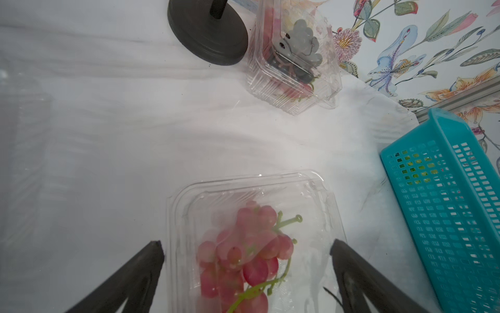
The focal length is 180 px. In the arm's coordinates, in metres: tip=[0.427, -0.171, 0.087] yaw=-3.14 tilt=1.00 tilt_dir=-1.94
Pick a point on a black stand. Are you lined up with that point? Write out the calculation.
Black stand: pixel (207, 25)
Where the gripper would land if it went straight down: (206, 246)
Offset right in the picture ≈ -0.030 m
Offset up in the picture ≈ 0.237 m
Picture right, in the arm's axes = (cos(yaw), sin(yaw)) = (cos(-3.14), sin(-3.14)) = (-1.000, -0.002)
Picture up, in the arm's axes = (-sin(yaw), cos(yaw)) = (0.002, -1.000)
Move = offset right · picture right + offset up · picture up = -0.030 · (-1.000, -0.002) + 0.237 · (0.002, -1.000) = (0.030, -0.237) m
New position = tip + move = (0.427, -0.171) + (0.030, -0.237) = (0.457, -0.408) m
Length of the move = √(0.030² + (-0.237)²) = 0.239 m
Lined up (within 0.02 m)? 0.239 ≥ 0.02, so no
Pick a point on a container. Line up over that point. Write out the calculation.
Container: pixel (294, 71)
Where the gripper would land if it went straight down: (206, 246)
Offset right in the picture ≈ 0.067 m
Offset up in the picture ≈ 0.172 m
Picture right, in the arm's axes = (cos(yaw), sin(yaw)) = (cos(-3.14), sin(-3.14)) = (-1.000, -0.002)
Picture up, in the arm's axes = (-sin(yaw), cos(yaw)) = (0.002, -1.000)
Move = offset right · picture right + offset up · picture up = 0.067 · (-1.000, -0.002) + 0.172 · (0.002, -1.000) = (-0.067, -0.172) m
New position = tip + move = (0.427, -0.171) + (-0.067, -0.172) = (0.360, -0.343) m
Length of the move = √((-0.067)² + (-0.172)²) = 0.185 m
Lined up before the move (within 0.02 m)? 0.185 ≥ 0.02, so no
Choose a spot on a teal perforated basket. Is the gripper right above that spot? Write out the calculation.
Teal perforated basket: pixel (441, 173)
Where the gripper would land if it went straight down: (206, 246)
Offset right in the picture ≈ 0.345 m
Offset up in the picture ≈ 0.093 m
Picture right, in the arm's axes = (cos(yaw), sin(yaw)) = (cos(-3.14), sin(-3.14)) = (-1.000, -0.002)
Picture up, in the arm's axes = (-sin(yaw), cos(yaw)) = (0.002, -1.000)
Move = offset right · picture right + offset up · picture up = 0.345 · (-1.000, -0.002) + 0.093 · (0.002, -1.000) = (-0.345, -0.094) m
New position = tip + move = (0.427, -0.171) + (-0.345, -0.094) = (0.082, -0.265) m
Length of the move = √((-0.345)² + (-0.094)²) = 0.358 m
Lined up (within 0.02 m)? 0.358 ≥ 0.02, so no
